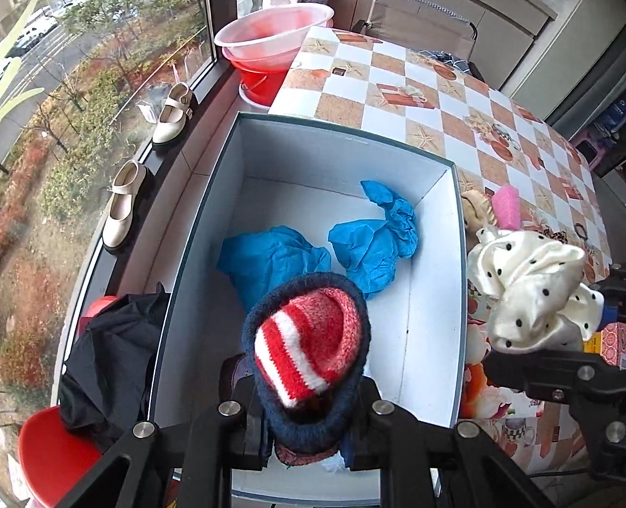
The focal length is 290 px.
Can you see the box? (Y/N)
Y

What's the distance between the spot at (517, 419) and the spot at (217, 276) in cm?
39.9 cm

